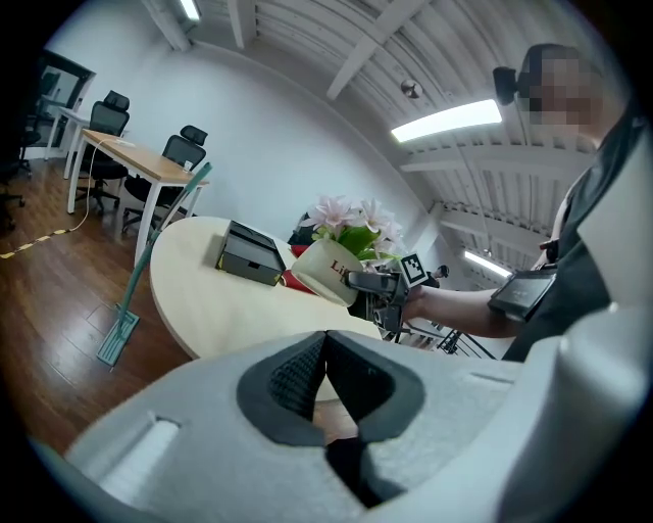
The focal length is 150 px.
**Question:** Depth estimate for the smooth cream pot at pixel x=323, y=270, please. Give it in cm.
**Answer:** 23

**Question:** Please report the distance between the lens and the spot at pixel x=228, y=330. Give it in cm.
**Answer:** 26

**Question:** Estimate how far the smooth cream pot at pixel x=323, y=270 lies from the spot at pixel x=325, y=161 in the physical scene. Give it in cm.
**Answer:** 245

